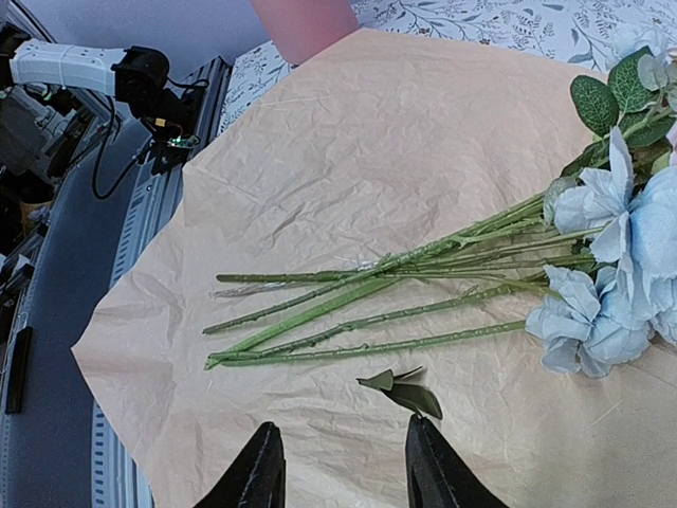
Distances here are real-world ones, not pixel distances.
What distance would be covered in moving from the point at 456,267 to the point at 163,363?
271 millimetres

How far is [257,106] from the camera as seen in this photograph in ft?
1.189

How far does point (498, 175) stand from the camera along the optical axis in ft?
0.852

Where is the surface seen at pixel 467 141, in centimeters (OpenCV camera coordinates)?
(10.7, -9.4, 28.4)

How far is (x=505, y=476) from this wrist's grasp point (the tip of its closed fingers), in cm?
12.4

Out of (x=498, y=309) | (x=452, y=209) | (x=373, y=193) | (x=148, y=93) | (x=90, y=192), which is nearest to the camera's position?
(x=498, y=309)

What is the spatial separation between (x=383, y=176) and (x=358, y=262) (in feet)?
0.259

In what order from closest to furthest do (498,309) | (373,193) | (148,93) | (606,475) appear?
(606,475)
(498,309)
(373,193)
(148,93)

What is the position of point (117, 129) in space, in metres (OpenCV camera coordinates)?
(-0.517, -0.285, 0.695)

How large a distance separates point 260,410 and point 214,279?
137 mm

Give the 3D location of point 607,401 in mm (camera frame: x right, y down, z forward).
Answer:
(156, 87, 158)

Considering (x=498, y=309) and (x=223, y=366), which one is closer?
(x=498, y=309)

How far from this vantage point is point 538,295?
204 mm

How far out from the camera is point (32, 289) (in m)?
0.548

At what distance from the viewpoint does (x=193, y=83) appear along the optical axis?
0.594 m

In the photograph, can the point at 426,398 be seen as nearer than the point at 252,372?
Yes

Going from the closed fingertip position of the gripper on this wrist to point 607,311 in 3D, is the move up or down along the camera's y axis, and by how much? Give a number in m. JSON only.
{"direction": "up", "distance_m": 0.023}

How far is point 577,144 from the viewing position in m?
0.242

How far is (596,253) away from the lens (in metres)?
0.134

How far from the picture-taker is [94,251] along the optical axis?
0.471 m

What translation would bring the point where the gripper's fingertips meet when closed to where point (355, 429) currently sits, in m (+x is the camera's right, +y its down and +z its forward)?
(0.008, 0.056, 0.111)

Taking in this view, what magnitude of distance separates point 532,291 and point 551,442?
9.5cm

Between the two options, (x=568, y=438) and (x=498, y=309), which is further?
(x=498, y=309)

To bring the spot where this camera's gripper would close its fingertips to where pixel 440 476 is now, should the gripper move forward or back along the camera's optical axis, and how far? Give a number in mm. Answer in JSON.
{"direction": "back", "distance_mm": 31}

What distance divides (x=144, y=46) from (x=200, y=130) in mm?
332

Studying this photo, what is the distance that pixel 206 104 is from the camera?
20.90 inches

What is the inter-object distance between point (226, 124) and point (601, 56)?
48.0cm
